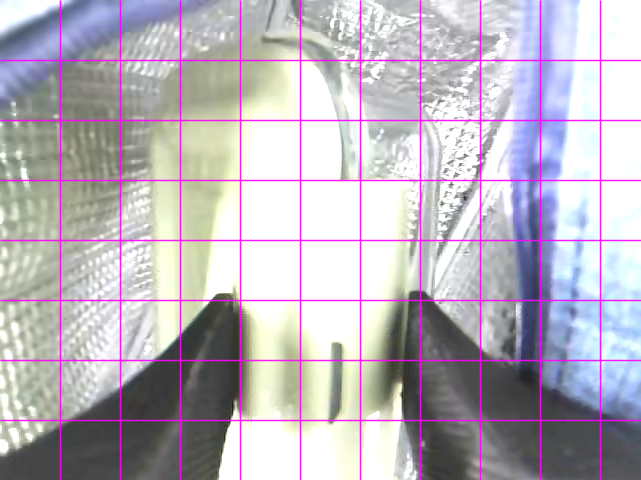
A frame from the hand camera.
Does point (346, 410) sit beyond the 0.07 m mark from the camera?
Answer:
yes
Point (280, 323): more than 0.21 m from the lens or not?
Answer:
no
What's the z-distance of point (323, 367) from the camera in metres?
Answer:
0.094 m
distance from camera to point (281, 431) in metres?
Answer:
0.101 m
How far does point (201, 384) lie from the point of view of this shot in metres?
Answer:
0.082 m
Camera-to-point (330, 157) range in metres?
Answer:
0.090 m
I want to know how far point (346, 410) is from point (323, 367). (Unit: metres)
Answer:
0.011 m
